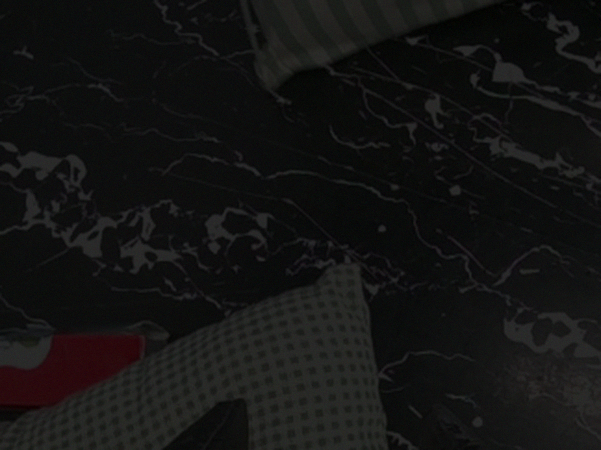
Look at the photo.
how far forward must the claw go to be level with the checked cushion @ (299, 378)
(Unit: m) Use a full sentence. Moving straight along its axis, the tool tip reaches the level of the checked cushion @ (299, 378) after 0.110 m.
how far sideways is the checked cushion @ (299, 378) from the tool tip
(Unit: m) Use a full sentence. The lateral shift required before the jaws line up with the checked cushion @ (299, 378) is 0.016 m left.
